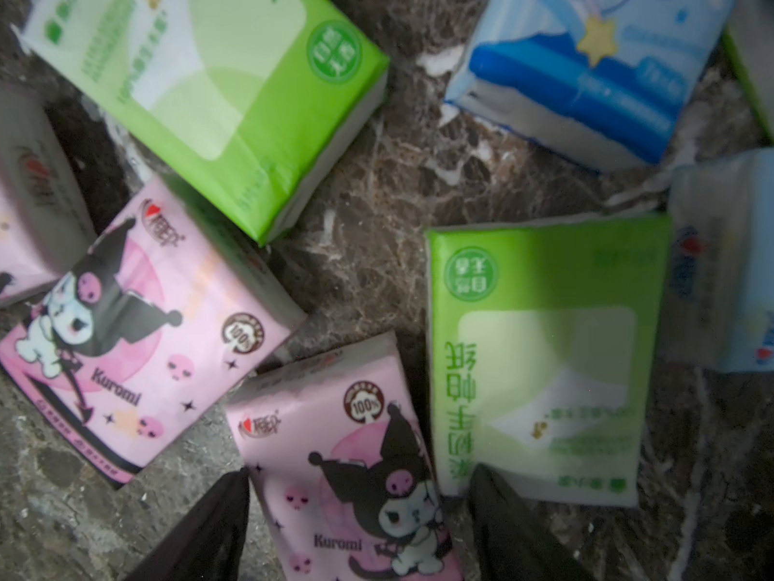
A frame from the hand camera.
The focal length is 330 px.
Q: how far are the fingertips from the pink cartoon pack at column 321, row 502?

1.1 cm

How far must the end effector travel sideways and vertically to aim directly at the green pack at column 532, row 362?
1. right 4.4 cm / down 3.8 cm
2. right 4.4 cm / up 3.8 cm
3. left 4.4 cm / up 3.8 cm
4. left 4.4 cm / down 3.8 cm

2

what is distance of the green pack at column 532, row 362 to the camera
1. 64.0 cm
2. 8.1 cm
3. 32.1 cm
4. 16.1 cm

2

